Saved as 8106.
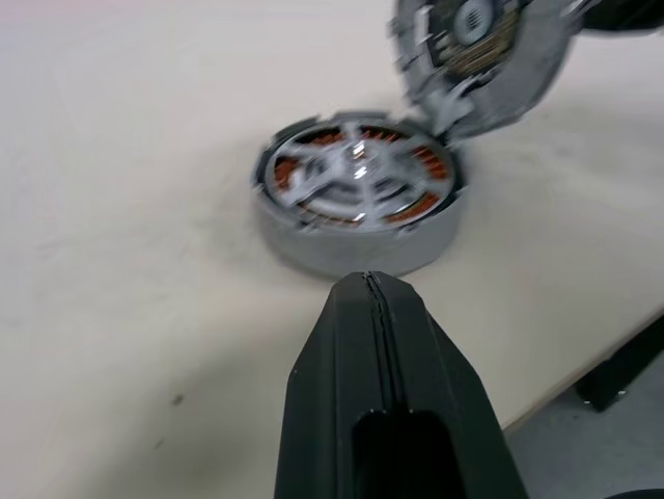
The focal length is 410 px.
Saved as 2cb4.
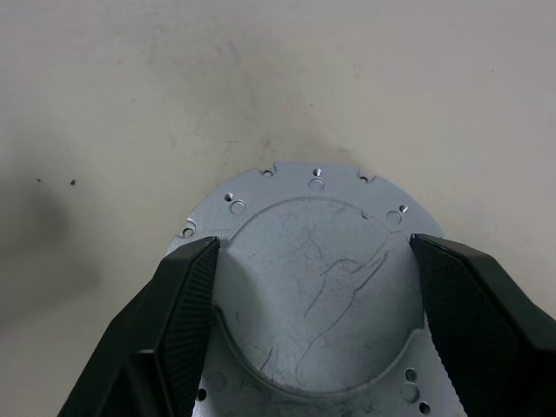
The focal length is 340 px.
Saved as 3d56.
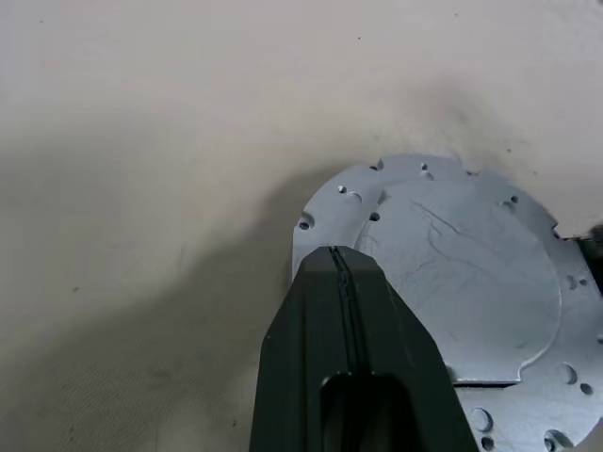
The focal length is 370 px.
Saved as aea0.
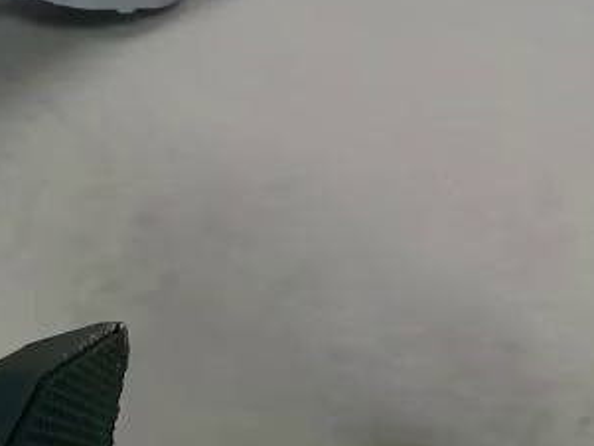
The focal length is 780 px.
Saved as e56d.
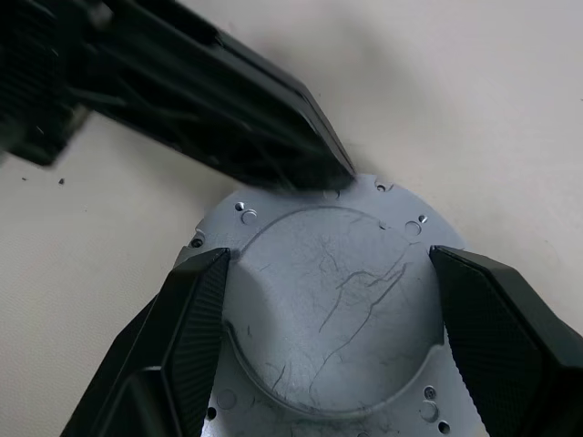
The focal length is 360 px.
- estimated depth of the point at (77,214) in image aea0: 21.1 cm
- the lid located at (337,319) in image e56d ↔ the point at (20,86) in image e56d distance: 8.7 cm
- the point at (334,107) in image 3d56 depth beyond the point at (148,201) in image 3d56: 5.2 cm
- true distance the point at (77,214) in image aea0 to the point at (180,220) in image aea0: 2.9 cm
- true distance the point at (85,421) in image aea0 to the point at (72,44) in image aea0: 19.7 cm
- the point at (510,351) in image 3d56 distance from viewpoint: 10.1 cm
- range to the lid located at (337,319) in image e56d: 9.2 cm
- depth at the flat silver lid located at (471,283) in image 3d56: 11.0 cm
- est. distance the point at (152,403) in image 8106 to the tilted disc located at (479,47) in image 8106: 16.1 cm
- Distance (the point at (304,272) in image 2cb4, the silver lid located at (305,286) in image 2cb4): 0.4 cm
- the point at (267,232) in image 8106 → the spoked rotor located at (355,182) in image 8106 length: 4.1 cm
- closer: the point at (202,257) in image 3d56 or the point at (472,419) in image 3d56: the point at (472,419) in image 3d56
